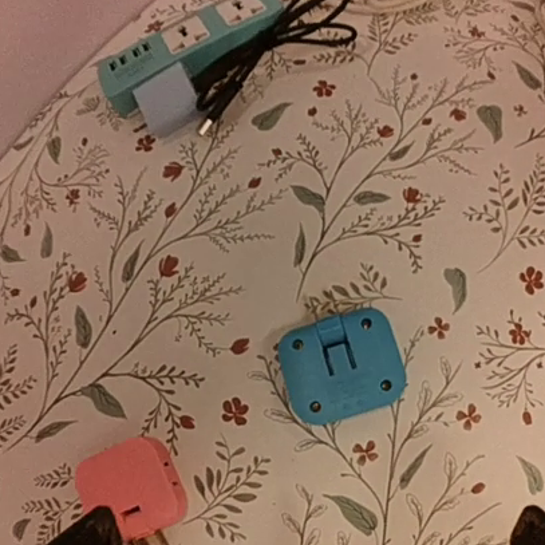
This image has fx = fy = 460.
Q1. A person faces the camera. To push the teal plug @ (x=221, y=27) toward the pink socket cube @ (x=133, y=478), which way should they slide it, their left or right?
A1. right

Q2. If objects were handed over in order from the top of the image to the bottom, which of the teal plug or the pink socket cube @ (x=133, y=478) would be handed over last?
A2. the pink socket cube

Q3. If you had to point to where the pink socket cube @ (x=133, y=478) is, would you point right or left of centre?
A3. left

Q4. Would nudging the teal plug a little to the right in the camera's view make the gap between the teal plug and the gripper smaller or larger?
A4. smaller

Q5. Zoomed in at the bottom of this image and scrolling up, which of the pink socket cube @ (x=133, y=478) or the teal plug comes into view first?
A5. the pink socket cube

